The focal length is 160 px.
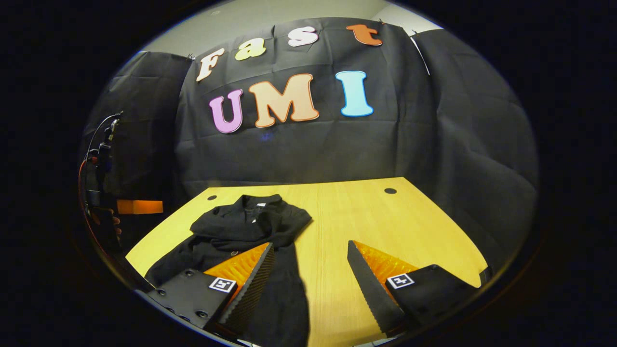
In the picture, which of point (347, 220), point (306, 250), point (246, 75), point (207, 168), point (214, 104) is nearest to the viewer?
point (306, 250)

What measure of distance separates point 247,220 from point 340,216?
1.049 ft

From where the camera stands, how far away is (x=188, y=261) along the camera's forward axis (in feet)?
0.896

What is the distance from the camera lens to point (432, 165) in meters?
0.689

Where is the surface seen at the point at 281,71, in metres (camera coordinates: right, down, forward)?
(-0.131, -0.745, 0.644)

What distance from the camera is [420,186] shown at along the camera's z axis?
0.759 meters

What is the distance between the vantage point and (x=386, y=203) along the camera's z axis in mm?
515

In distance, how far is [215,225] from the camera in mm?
419

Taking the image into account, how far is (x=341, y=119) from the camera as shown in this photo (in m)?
0.719

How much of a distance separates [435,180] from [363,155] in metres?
0.504

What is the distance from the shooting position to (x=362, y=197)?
1.907ft

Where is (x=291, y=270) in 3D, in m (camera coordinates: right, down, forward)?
(-0.028, 0.195, 0.294)

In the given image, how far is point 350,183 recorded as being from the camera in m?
0.725

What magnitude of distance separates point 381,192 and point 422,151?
0.416 meters

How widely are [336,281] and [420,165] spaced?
81.4 centimetres

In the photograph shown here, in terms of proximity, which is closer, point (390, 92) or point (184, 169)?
point (390, 92)

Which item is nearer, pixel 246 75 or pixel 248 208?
pixel 248 208

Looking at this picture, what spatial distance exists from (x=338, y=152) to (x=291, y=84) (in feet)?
1.635

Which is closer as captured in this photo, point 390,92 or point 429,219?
point 429,219

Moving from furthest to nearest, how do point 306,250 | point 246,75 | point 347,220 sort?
1. point 246,75
2. point 347,220
3. point 306,250

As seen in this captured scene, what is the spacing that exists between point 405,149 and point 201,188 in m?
1.420

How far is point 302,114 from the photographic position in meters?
0.751

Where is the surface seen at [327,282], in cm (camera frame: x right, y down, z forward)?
(4.4, 20.9, 25.8)
